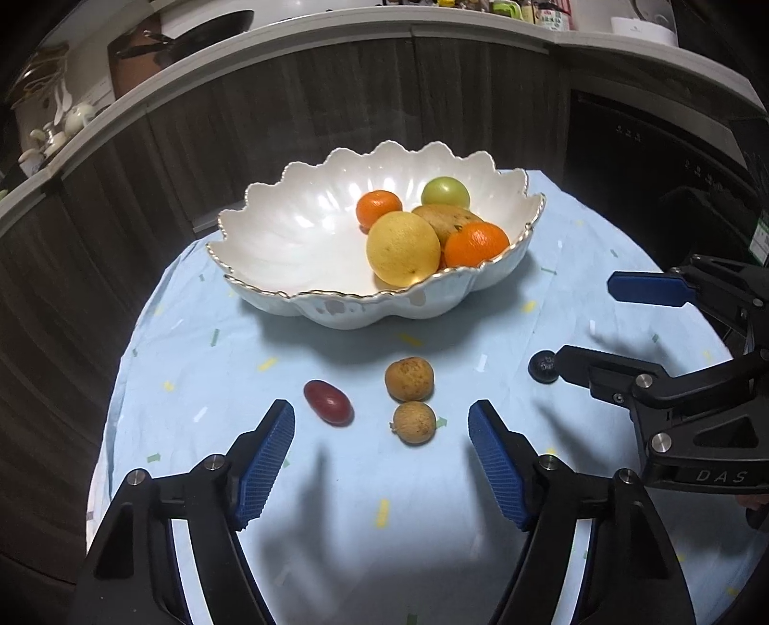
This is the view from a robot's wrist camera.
Query: If the image is covered over from the bottom upward, is the green fruit at x=444, y=189 hidden before the small round tan fruit at x=412, y=424?
Result: no
Query: Which is nearer to bumping into the bottom border of the picture: the small round tan fruit at x=412, y=424 or the green fruit at x=444, y=189?
Result: the small round tan fruit
